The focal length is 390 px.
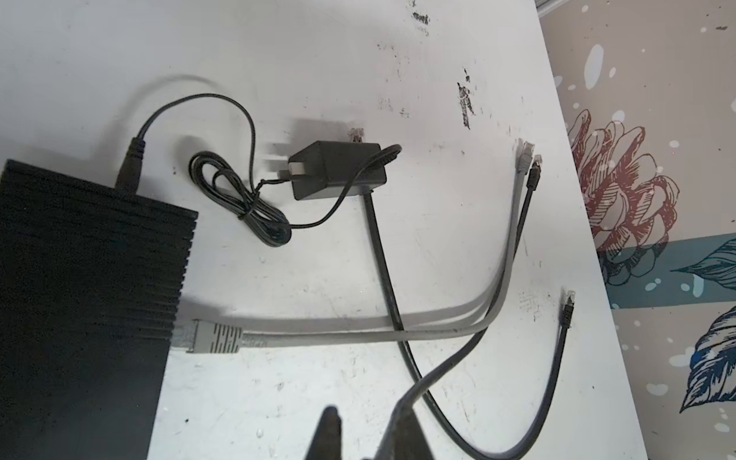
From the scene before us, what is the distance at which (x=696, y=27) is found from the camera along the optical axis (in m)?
0.529

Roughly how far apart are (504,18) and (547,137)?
16.2 cm

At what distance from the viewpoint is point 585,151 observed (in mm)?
646

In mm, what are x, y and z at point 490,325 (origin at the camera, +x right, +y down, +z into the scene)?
(107, 77, 351)

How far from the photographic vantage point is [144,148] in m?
0.171

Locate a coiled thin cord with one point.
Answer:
(233, 197)

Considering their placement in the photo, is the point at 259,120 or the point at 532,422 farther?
the point at 532,422

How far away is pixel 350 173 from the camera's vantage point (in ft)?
0.739

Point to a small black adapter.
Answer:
(335,171)

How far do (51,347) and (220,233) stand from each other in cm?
8.4

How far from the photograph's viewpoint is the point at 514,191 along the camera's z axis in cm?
44.0

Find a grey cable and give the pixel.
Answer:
(448, 365)

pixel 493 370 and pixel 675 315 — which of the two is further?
pixel 675 315

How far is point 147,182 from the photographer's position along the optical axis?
0.183 metres

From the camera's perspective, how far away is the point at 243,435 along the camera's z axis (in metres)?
0.195

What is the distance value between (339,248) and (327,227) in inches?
0.61

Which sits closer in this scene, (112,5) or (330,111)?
(112,5)

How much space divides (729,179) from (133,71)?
2.243ft

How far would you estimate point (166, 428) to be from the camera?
174 mm

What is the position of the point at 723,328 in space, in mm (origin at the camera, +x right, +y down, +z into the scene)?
(480, 122, 543)

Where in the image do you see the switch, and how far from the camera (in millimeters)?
(40, 342), 130 millimeters

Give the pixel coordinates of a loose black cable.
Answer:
[567,310]
